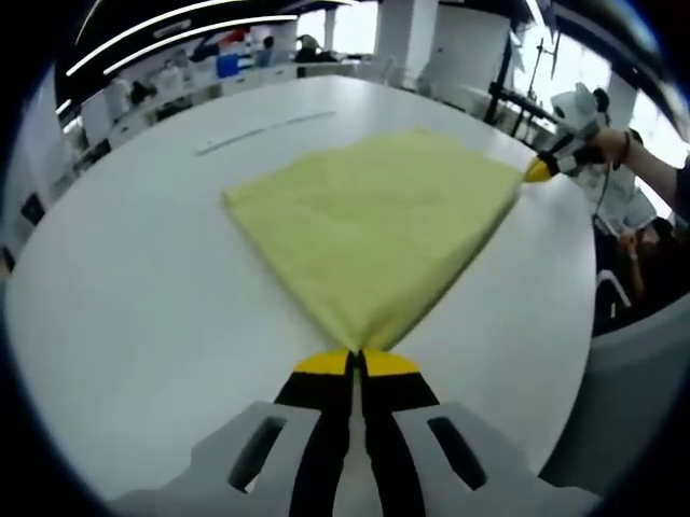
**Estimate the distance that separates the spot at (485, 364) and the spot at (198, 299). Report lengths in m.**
0.212

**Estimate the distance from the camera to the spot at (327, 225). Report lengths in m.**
0.187

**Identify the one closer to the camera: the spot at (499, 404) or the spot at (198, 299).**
spot at (499, 404)

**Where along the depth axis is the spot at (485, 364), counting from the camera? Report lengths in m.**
0.125

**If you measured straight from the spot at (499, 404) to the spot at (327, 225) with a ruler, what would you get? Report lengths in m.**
0.191

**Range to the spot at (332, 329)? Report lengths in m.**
0.133

